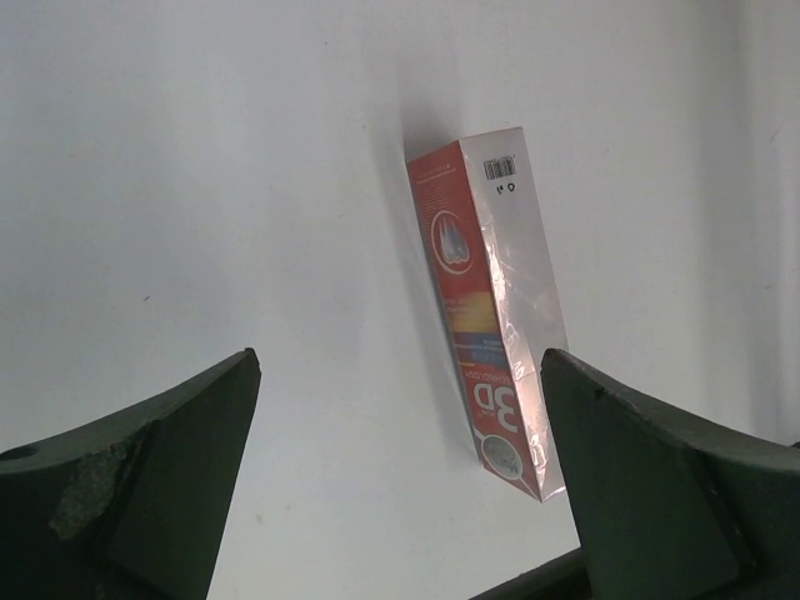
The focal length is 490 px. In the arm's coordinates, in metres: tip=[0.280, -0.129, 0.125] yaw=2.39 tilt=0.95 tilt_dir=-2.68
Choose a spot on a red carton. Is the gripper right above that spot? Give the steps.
Red carton: pixel (473, 190)
Spot straight below the gripper: (302, 335)
Gap right in the image ≈ 0.069 m
Gap up in the image ≈ 0.071 m
Image right, in the arm's axes = (cos(yaw), sin(yaw)) = (cos(2.39), sin(2.39)) = (-0.731, 0.683)
Image up, in the arm's axes = (-sin(yaw), cos(yaw)) = (-0.683, -0.731)
Move = gap right × image right + gap up × image up = 0.069 × (-0.731, 0.683) + 0.071 × (-0.683, -0.731) = (-0.099, -0.005) m
Target = tip + move = (0.280, -0.129) + (-0.099, -0.005) = (0.181, -0.134) m
Distance to move = √((-0.099)² + (-0.005)²) = 0.099 m
Lined up (within 0.02 m)? 0.099 ≥ 0.02, so no
